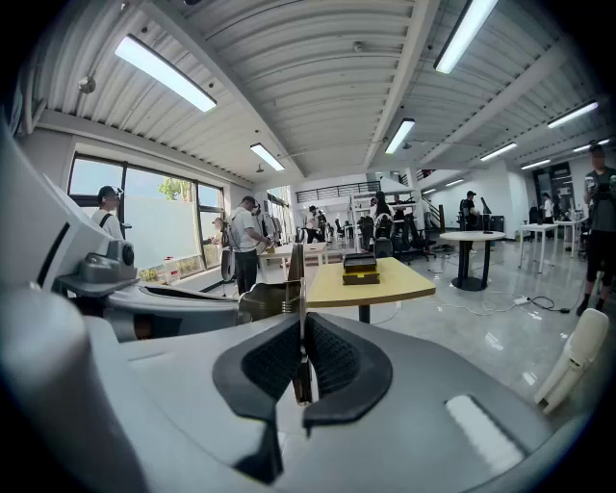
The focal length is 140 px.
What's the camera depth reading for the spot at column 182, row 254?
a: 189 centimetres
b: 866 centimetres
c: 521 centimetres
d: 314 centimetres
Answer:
b: 866 centimetres
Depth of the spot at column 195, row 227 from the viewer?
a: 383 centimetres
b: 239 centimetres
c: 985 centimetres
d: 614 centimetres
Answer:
c: 985 centimetres
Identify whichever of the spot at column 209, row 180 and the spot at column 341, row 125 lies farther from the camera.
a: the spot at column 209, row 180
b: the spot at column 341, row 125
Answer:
a: the spot at column 209, row 180
